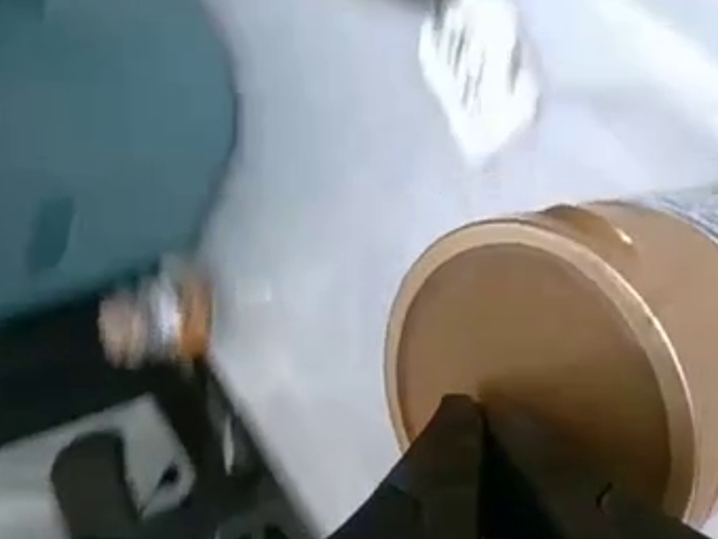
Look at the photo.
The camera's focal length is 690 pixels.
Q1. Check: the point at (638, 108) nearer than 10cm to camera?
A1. No.

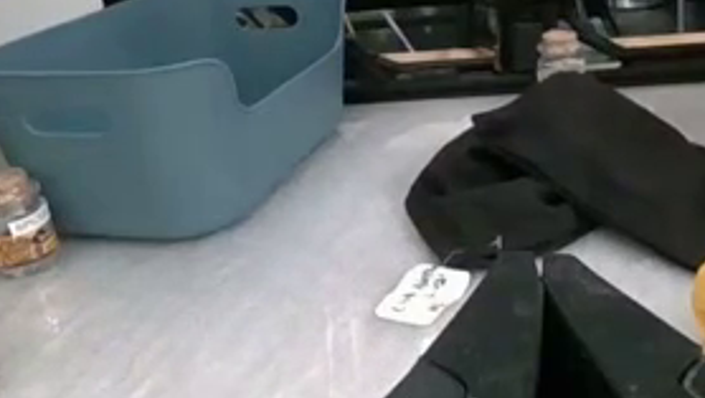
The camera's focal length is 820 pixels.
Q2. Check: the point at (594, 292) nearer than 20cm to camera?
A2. Yes.

